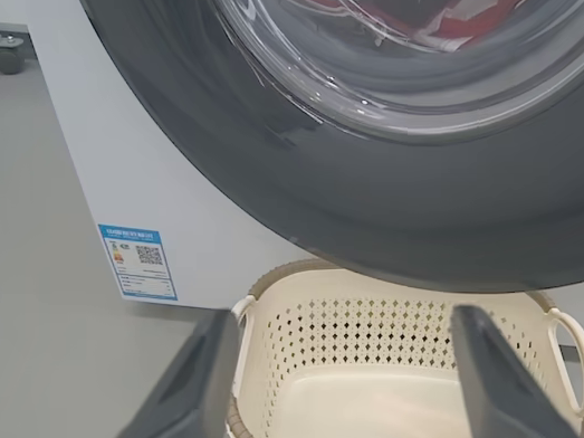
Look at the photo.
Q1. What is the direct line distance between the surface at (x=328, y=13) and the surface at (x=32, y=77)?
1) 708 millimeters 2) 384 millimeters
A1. 1)

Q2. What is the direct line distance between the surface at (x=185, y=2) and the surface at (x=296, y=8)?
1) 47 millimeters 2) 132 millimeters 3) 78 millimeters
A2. 3)

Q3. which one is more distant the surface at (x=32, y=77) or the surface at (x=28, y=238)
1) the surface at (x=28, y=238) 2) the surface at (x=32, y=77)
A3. 2)

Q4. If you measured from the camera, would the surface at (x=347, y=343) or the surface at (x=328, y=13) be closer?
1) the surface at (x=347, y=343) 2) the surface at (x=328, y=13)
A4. 2)

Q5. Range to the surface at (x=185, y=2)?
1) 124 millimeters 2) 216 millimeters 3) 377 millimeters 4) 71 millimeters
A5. 3)

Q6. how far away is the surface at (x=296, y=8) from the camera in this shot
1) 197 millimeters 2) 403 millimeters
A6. 2)

